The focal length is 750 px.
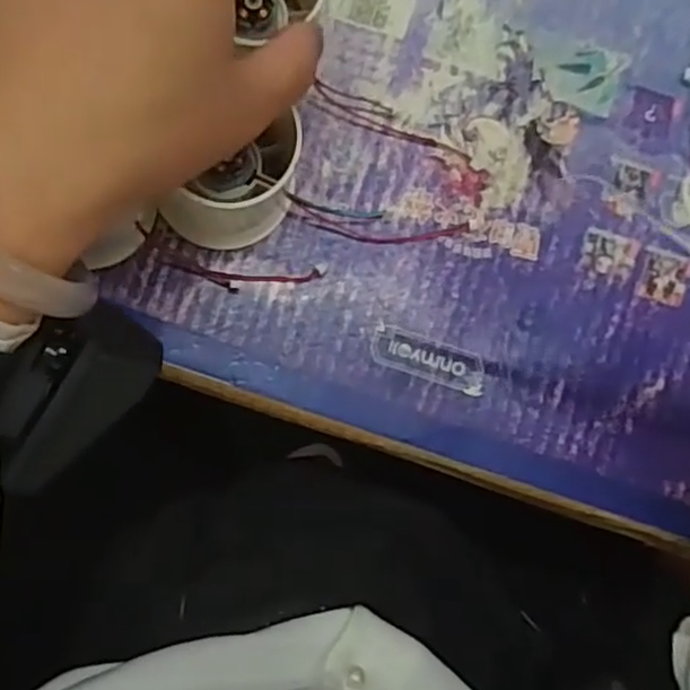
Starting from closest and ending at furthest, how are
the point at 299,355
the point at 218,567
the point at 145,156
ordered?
the point at 145,156 < the point at 299,355 < the point at 218,567

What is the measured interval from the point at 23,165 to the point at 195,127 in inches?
1.92

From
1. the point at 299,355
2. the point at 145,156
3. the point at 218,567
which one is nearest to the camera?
the point at 145,156

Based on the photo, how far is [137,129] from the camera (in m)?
0.19

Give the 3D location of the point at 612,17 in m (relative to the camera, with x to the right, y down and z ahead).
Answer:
(0.106, -0.135, 0.334)

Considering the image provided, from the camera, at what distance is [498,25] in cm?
32.5

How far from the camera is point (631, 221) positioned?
32.8 cm

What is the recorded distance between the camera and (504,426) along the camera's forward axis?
0.31 meters

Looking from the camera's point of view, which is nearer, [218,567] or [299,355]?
[299,355]

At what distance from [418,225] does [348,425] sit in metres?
0.09

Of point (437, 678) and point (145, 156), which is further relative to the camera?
point (437, 678)

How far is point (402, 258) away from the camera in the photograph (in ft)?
1.02

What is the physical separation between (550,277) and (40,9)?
0.22 m

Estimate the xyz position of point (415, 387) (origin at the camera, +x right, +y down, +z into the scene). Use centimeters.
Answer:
(2.6, 1.8, 30.9)

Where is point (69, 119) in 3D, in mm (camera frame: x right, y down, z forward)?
(-74, -60, 190)

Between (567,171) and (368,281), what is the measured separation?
9.4 cm

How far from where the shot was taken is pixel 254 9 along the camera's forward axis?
0.28 metres

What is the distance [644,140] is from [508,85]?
0.06m

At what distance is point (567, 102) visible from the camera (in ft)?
1.08

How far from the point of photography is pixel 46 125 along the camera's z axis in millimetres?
190

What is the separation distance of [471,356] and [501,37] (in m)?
0.13

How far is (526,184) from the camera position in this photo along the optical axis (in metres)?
0.32

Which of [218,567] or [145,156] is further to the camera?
[218,567]
